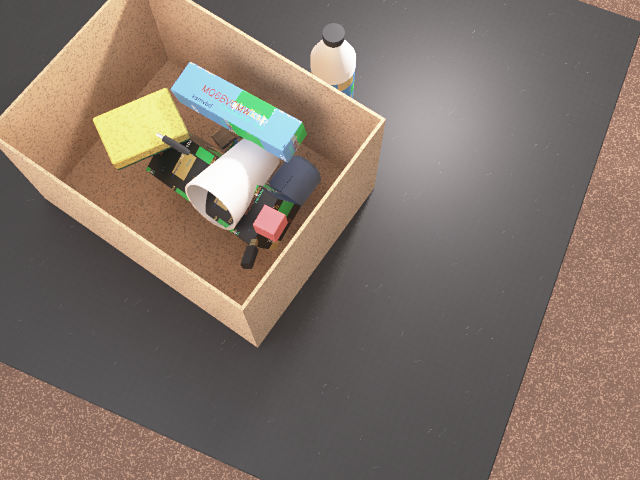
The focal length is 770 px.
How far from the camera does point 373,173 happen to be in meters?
1.10

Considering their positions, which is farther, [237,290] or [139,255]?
[237,290]

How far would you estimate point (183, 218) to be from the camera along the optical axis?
115.2 cm

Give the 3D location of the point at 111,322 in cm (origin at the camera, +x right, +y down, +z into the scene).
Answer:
(-29.9, 11.8, 110.4)

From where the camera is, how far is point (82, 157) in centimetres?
118.3

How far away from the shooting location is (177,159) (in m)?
1.07

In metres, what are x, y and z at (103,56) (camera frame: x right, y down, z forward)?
(-0.304, -0.257, 1.078)

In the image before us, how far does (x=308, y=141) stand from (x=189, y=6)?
0.871ft

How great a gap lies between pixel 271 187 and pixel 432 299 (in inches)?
11.18

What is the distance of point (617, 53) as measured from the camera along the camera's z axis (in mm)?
1246

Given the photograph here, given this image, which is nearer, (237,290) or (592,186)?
(237,290)

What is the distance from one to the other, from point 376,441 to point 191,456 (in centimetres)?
93.7

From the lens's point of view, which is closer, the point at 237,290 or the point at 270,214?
the point at 270,214

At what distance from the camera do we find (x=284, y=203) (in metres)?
1.02

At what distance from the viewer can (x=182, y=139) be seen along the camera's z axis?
105.2 cm

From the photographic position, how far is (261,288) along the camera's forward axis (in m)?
0.90

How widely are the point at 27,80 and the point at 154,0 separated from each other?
29.1 centimetres
